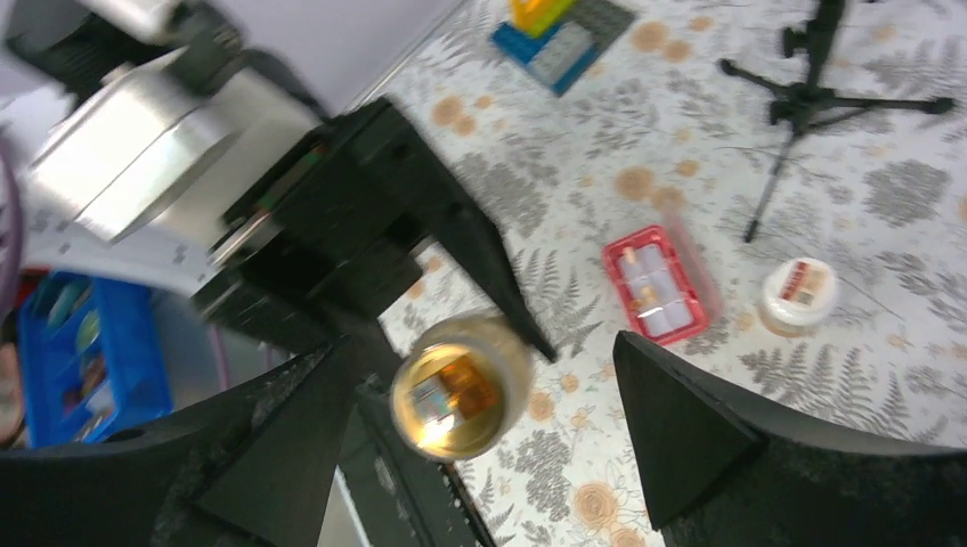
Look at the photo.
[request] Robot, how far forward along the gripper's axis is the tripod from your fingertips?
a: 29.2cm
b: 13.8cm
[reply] a
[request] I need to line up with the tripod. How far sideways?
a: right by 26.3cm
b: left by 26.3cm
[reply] a
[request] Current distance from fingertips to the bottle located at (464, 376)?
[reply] 1.8cm
